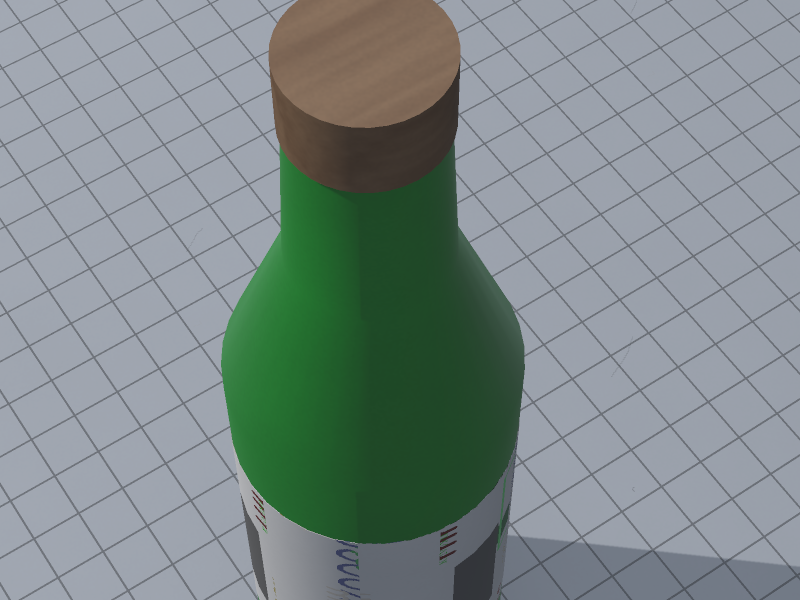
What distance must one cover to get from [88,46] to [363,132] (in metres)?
0.324

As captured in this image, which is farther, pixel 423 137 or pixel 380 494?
pixel 380 494

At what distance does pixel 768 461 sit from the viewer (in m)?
0.516

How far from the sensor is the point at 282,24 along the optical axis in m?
0.298

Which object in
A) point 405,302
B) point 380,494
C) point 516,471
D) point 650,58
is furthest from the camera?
point 650,58

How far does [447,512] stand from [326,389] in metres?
0.046

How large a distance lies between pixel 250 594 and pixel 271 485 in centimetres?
13.0

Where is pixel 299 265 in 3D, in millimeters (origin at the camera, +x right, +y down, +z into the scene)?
(-17, -6, 328)

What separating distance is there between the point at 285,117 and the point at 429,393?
7.2cm

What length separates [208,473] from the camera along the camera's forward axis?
0.514 metres

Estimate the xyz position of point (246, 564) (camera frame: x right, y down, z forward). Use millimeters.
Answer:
(-41, 70, 500)

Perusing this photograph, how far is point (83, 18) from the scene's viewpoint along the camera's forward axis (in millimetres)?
600

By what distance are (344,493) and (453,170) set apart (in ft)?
0.246

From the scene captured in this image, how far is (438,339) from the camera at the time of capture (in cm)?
34.0

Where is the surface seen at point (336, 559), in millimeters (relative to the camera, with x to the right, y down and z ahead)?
(-13, 53, 386)

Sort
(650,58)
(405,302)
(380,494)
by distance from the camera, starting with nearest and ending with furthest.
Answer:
1. (405,302)
2. (380,494)
3. (650,58)

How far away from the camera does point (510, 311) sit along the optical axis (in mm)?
372

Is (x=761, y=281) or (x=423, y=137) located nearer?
(x=423, y=137)

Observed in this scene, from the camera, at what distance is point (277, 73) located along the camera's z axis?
0.960 feet

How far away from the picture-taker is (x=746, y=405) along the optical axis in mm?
525

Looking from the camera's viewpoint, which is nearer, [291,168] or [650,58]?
[291,168]

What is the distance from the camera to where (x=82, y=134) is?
57.6cm

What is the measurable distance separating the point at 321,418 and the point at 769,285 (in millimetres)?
233
